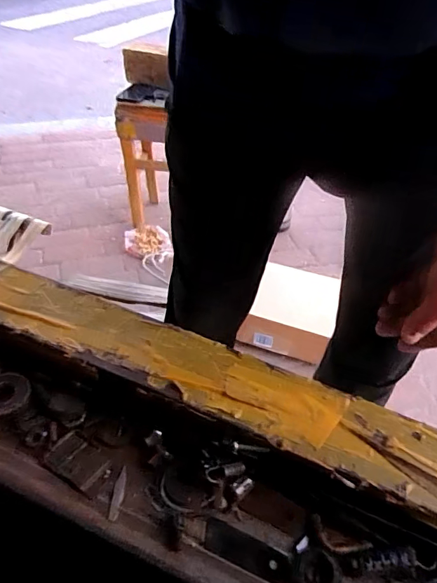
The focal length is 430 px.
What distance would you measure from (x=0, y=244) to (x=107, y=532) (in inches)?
40.38

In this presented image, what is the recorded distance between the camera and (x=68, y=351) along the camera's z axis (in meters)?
0.300

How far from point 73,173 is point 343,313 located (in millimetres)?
1553

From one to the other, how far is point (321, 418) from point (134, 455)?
124mm

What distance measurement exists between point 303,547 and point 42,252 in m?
1.378

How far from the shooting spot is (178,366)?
11.57 inches

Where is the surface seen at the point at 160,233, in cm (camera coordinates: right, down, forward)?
(-19.3, -19.5, 149.9)

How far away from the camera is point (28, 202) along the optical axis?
5.639 feet

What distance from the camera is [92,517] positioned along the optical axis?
0.852ft

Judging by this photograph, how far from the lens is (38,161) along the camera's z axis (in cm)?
191.1

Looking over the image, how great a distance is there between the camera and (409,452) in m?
0.249

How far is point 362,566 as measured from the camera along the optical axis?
0.231m

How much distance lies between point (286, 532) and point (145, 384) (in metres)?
0.125

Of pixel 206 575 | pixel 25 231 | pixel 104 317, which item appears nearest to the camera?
pixel 206 575

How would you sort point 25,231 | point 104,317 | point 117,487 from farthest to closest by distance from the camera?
point 25,231
point 104,317
point 117,487

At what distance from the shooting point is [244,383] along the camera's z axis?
0.284 m

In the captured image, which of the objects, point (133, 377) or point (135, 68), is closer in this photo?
point (133, 377)

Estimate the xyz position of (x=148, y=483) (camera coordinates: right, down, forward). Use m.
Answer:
(-0.044, 0.121, 0.272)

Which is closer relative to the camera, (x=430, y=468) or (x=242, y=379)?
(x=430, y=468)

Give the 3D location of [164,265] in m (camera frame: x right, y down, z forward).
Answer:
(-0.171, -0.081, 1.420)

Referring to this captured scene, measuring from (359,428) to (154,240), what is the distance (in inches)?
50.42

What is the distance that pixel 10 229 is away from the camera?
1143 mm

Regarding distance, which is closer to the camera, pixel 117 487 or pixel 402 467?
pixel 402 467
